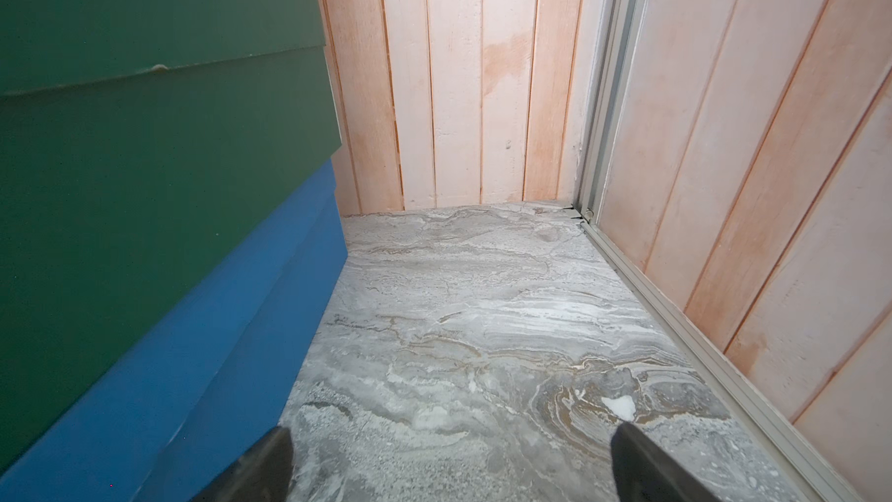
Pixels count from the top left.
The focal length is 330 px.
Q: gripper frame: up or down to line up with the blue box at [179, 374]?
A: In the gripper's frame, the vertical direction toward the blue box at [179, 374] is down.
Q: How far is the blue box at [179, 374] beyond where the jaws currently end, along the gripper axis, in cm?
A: Along the tool axis, the blue box at [179, 374] sits beyond the tool tip by 4.6 centimetres.
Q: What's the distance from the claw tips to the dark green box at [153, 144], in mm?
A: The distance separating the dark green box at [153, 144] from the fingertips is 155 millimetres.
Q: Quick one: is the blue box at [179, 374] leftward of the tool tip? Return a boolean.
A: true
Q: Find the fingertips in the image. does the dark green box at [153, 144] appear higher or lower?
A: The dark green box at [153, 144] is higher in the image.
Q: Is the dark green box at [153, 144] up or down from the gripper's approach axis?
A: In the gripper's frame, the vertical direction toward the dark green box at [153, 144] is up.
